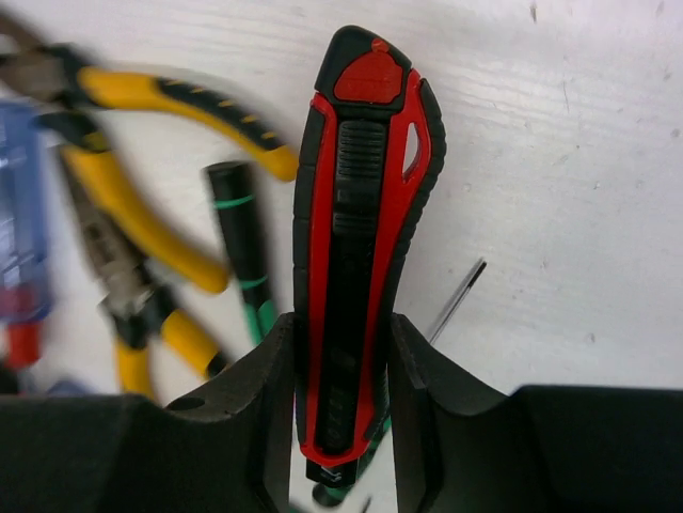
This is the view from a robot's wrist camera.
How far away does the spot at x=113, y=375 sit from the point where this was shot?
=> 21.7 cm
Distance to the spot at x=235, y=105 exceeds distance to the spot at x=431, y=471 by how much?
=> 8.1 cm
How far does the spot at x=48, y=99 lie from the point of view of this shot?
=> 15.9 cm
Seen from the camera, which is farther off, the spot at x=402, y=453 or the spot at x=633, y=200?
=> The spot at x=633, y=200
Looking at this photo, what's the depth of the spot at x=213, y=416?
=> 6.3 cm
Distance, the spot at x=633, y=200 to the spot at x=213, y=416?
=> 16.7 cm
